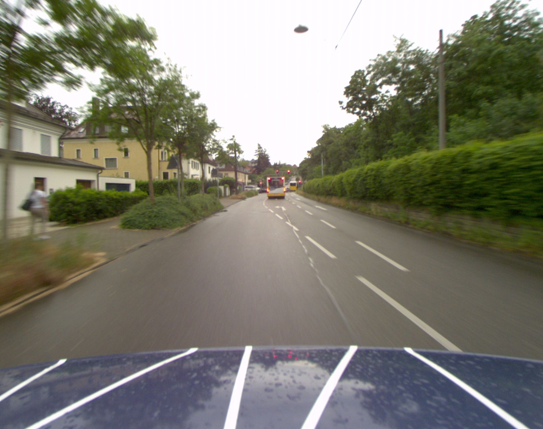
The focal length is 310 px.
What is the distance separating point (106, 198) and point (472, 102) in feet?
91.7

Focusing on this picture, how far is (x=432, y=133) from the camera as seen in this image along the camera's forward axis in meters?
27.6

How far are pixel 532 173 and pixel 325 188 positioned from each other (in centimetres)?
2487

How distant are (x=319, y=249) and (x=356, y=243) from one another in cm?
144

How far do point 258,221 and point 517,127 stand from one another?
15401 millimetres

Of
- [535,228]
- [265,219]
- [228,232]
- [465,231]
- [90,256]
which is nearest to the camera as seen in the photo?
[90,256]

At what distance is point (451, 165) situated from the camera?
32.2 feet

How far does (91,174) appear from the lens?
75.6 ft

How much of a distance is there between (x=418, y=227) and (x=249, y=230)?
634 cm

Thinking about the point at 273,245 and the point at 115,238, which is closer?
the point at 273,245

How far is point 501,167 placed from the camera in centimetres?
782

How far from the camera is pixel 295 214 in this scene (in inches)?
736

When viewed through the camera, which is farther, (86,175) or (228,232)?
(86,175)

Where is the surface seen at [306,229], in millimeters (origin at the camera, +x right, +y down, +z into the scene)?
(1324, 553, 12397)

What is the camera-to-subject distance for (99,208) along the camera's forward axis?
13319 millimetres

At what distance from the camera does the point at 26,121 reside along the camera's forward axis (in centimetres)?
1777

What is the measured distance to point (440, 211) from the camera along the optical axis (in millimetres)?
11202

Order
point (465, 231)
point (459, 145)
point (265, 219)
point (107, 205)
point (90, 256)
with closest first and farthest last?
point (90, 256)
point (465, 231)
point (107, 205)
point (265, 219)
point (459, 145)

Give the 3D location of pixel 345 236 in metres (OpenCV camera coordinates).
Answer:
(2.36, 0.71, 10.47)

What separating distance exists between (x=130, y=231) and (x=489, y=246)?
37.6 ft

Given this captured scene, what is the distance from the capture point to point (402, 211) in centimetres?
1434

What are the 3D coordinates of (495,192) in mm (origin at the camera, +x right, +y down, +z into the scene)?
(5621, -584, 8278)

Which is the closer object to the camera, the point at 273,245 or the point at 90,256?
the point at 90,256
